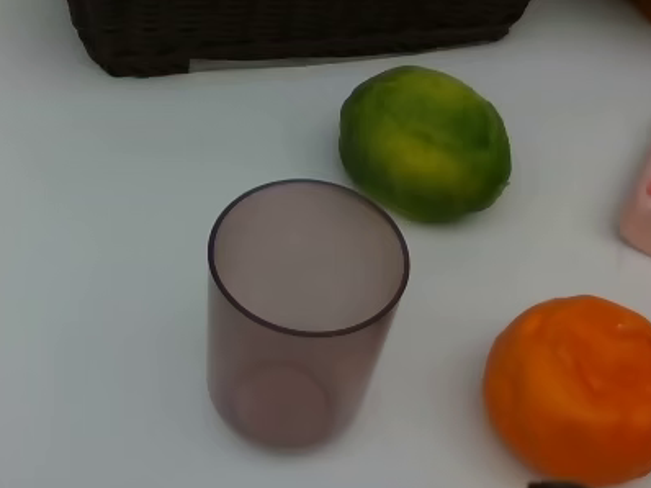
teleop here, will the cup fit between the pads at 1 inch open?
no
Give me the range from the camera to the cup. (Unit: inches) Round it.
14 inches
